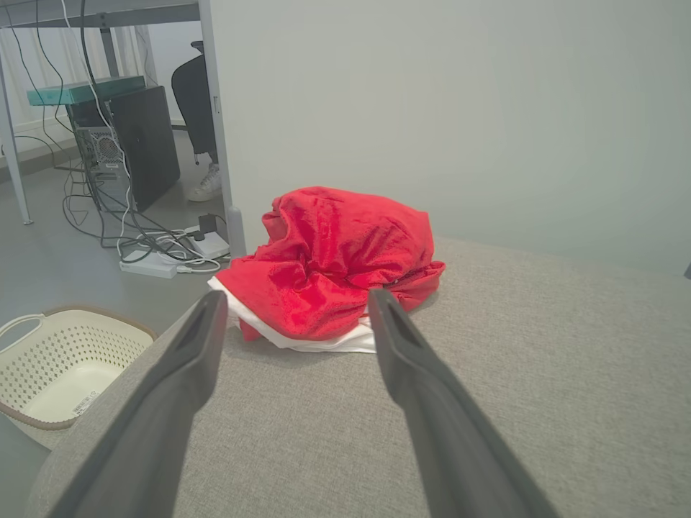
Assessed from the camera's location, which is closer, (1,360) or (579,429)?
(579,429)

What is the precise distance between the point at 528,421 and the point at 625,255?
0.632 meters

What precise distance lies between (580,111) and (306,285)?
60.5cm

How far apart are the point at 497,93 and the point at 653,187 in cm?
31.4

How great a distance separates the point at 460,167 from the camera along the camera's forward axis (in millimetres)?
732

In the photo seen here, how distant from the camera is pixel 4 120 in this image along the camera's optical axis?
117.0 centimetres

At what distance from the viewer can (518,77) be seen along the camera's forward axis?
2.103ft

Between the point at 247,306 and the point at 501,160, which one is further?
the point at 501,160

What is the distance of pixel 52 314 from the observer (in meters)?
0.678

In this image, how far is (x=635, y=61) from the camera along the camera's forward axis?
1.931 feet

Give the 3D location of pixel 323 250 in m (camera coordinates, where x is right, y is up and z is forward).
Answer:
(-0.019, 0.008, 0.304)

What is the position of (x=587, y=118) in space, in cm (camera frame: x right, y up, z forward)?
(40.6, 23.7, 64.1)

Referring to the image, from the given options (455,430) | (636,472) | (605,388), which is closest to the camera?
(455,430)

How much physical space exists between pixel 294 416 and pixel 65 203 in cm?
201.2

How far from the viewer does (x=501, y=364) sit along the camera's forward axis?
0.294m

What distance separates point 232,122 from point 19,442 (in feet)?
2.697

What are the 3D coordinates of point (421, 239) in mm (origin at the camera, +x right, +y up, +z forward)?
(66, 17, 324)

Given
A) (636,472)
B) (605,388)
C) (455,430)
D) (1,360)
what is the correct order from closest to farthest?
1. (455,430)
2. (636,472)
3. (605,388)
4. (1,360)

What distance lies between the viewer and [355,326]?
0.986 feet

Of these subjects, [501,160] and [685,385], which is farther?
[501,160]

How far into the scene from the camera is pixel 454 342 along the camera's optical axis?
1.031 ft

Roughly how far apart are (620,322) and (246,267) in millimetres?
347

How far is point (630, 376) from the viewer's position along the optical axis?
0.289 meters
